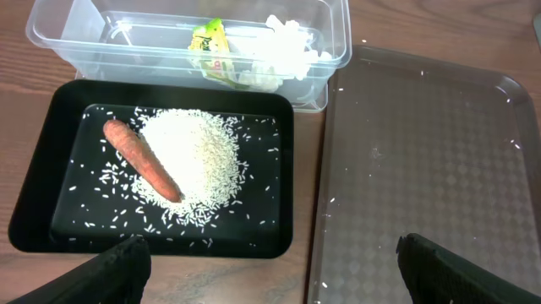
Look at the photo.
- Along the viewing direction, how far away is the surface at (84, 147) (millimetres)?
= 327
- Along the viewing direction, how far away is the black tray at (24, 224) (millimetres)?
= 269
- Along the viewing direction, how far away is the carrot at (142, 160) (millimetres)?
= 307
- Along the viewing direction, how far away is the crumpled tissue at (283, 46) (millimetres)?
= 375
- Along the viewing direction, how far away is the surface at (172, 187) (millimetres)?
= 309
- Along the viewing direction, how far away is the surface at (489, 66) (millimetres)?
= 433
